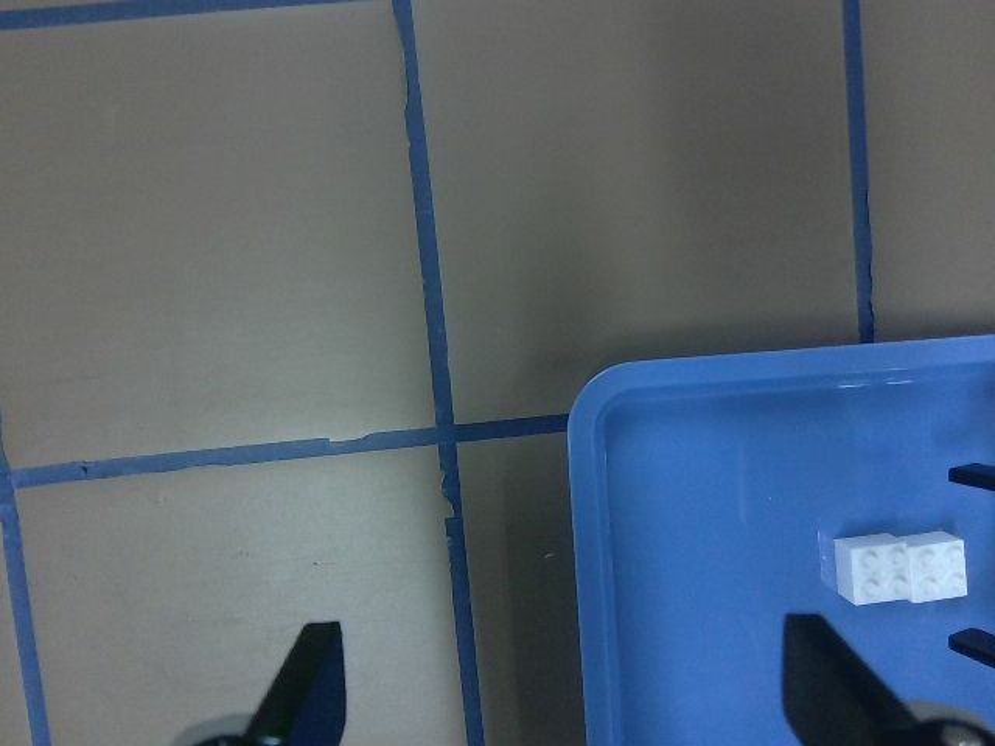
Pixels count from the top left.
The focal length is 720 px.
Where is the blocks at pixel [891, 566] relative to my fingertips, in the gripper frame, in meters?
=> 0.198 m right, 0.072 m down, 0.227 m forward.
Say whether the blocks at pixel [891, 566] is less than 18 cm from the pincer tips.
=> No.
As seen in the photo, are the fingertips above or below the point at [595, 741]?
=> Above.
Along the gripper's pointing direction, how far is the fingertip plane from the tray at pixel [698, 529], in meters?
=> 0.242 m.
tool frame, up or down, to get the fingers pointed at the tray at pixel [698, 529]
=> Down.
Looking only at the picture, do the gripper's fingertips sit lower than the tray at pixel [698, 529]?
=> Yes.
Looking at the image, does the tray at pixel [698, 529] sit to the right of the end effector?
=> Yes.
